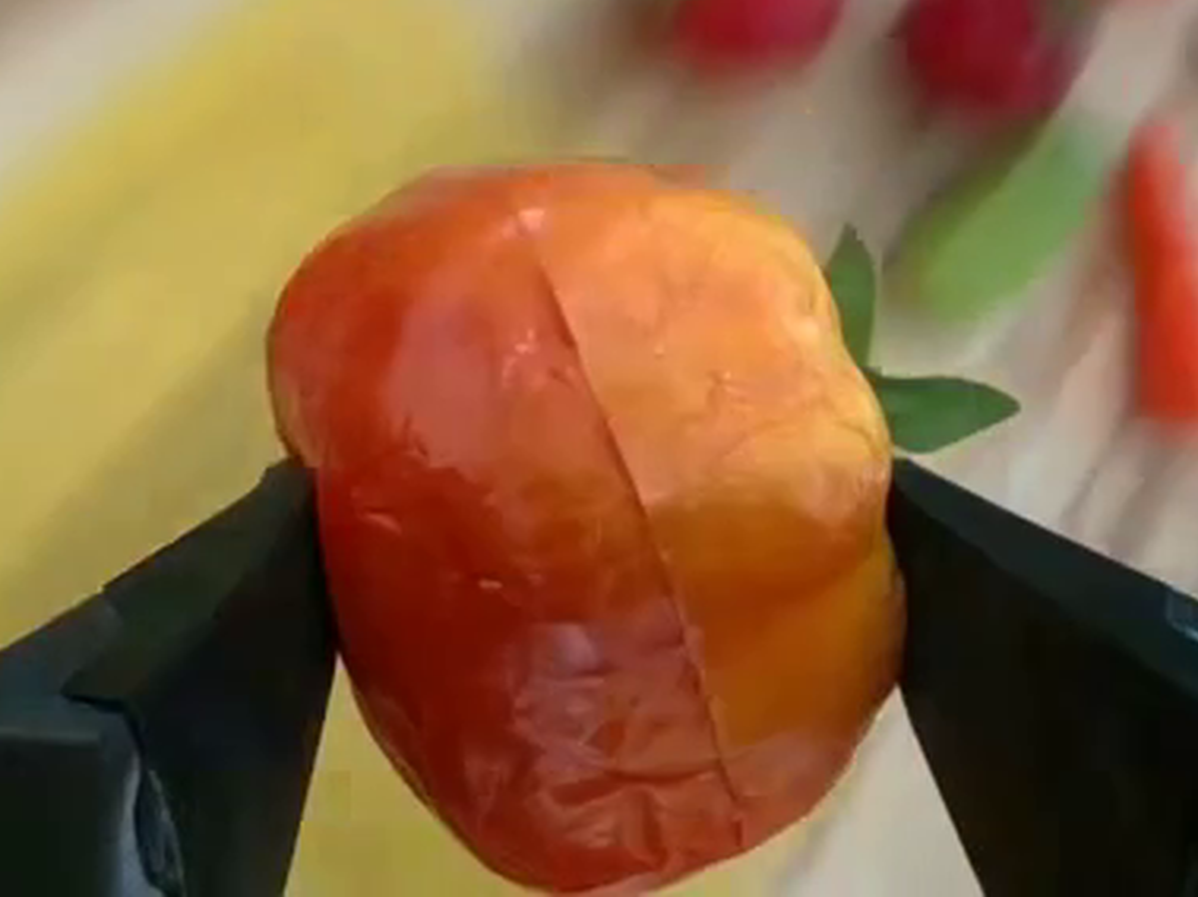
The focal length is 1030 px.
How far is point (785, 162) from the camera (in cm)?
38.3
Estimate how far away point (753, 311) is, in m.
0.096
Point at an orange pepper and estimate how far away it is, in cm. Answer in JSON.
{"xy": [595, 519], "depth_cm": 8.6}
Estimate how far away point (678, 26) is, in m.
0.350
